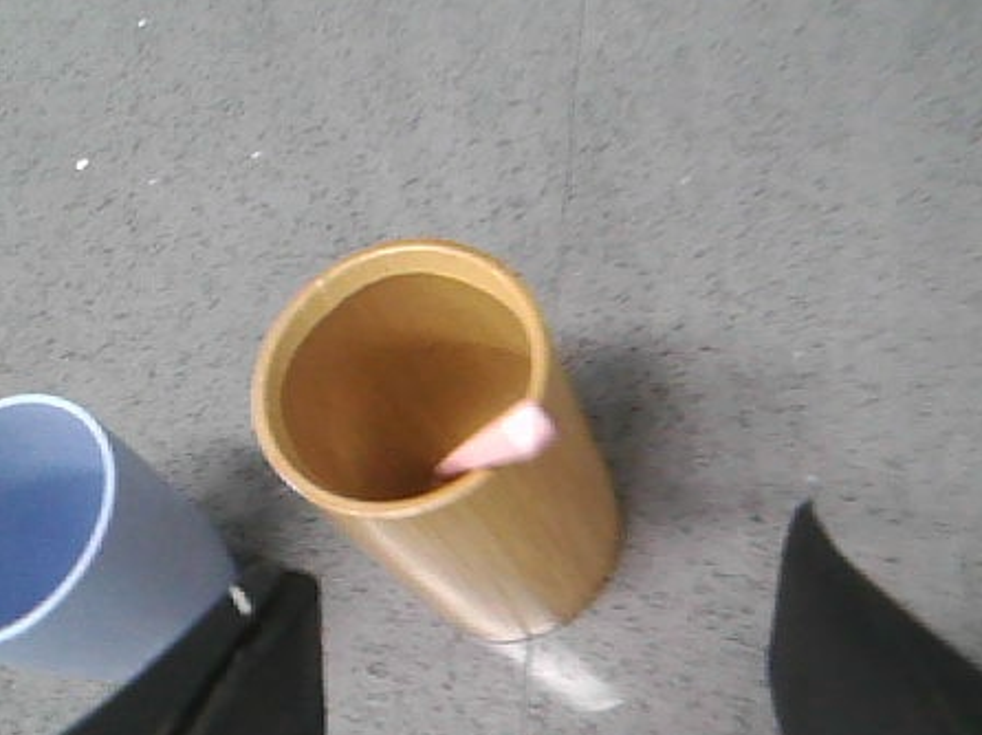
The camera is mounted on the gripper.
Imagine looking back at the camera from the far side of the scene. Would the bamboo cylinder near (417, 339) be on your left or right compared to the blue cup?
=> Left
Would a robot that believes the blue cup is further left than the bamboo cylinder near (417, 339) in this view be mistaken?
=> No
